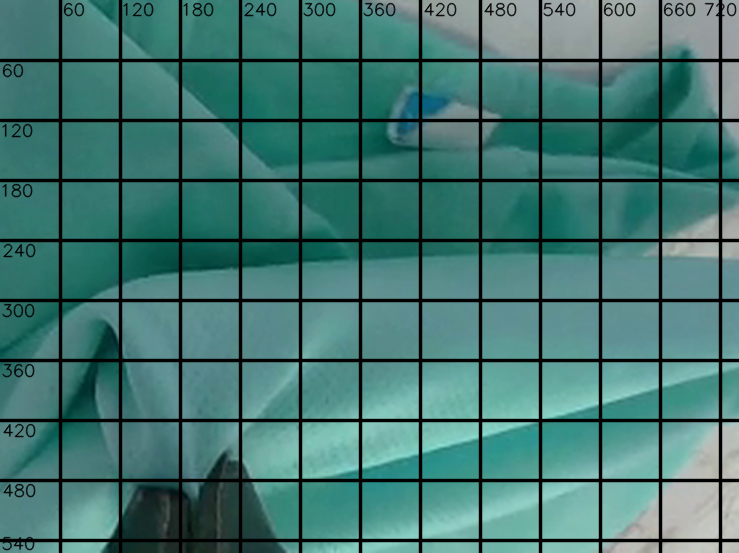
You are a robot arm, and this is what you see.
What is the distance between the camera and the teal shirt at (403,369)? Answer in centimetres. 17.4
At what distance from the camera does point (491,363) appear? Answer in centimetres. 18.7
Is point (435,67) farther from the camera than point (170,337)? yes
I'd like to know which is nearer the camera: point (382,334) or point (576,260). point (382,334)
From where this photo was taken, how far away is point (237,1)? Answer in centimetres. 20.9
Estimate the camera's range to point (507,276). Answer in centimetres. 20.5
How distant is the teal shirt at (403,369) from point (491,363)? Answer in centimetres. 2.0
